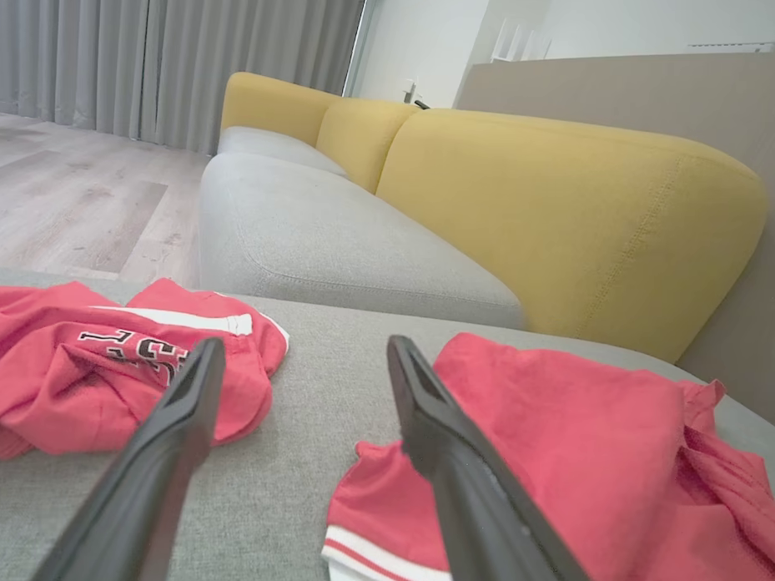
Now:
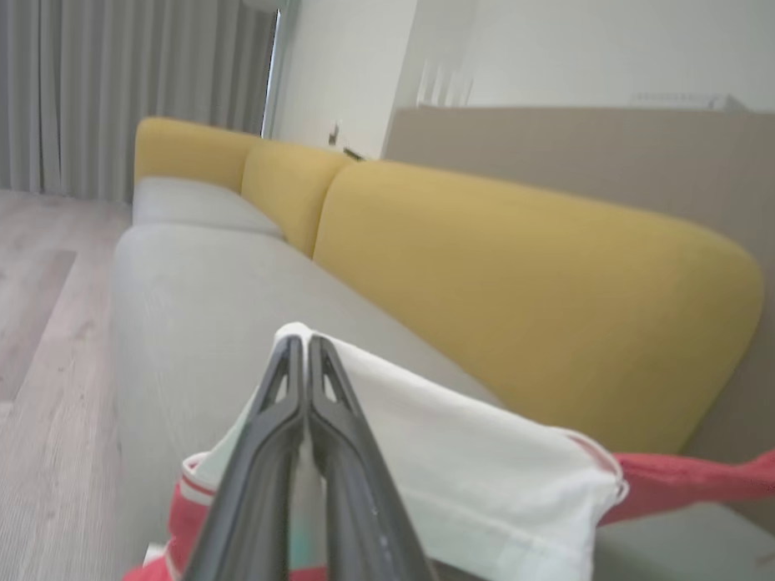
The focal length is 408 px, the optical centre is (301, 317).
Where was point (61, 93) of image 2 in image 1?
[163, 48]
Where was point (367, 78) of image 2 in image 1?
[447, 37]
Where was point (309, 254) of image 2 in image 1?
[373, 191]
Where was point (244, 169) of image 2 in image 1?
[321, 124]
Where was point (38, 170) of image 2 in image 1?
[137, 119]
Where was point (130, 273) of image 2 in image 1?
[218, 178]
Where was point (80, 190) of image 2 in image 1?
[171, 140]
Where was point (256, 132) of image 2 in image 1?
[337, 92]
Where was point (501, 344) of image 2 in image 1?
[522, 248]
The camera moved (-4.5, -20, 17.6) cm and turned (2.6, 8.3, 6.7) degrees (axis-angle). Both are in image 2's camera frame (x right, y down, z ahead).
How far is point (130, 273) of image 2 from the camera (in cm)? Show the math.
Same point in image 1: (218, 178)
Lens distortion: small
Without the rotation = (218, 178) rotated by (-2.6, -8.3, -6.7) degrees = (141, 207)
Parallax in y = 207 - 273 = -66 px
Pixels from centre = 207 - 317 = -110 px
Depth = (focal length * move down - pixels from centre * move ahead) / parallax = (408 * (-20) - (-110) * 17.6) / (-66) = (-8160 - (-1936)) / (-66) = -6224 / (-66) = 94.3 cm
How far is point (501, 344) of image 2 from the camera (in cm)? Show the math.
Same point in image 1: (522, 248)
Lens distortion: small
Without the rotation = (522, 248) rotated by (-2.6, -8.3, -6.7) degrees = (442, 250)
Parallax in y = 250 - 344 = -94 px
Pixels from centre = 250 - 317 = -67 px
Depth = (focal length * move down - pixels from centre * move ahead) / parallax = (408 * (-20) - (-67) * 17.6) / (-94) = (-8160 - (-1179.2)) / (-94) = -6980.8 / (-94) = 74.3 cm
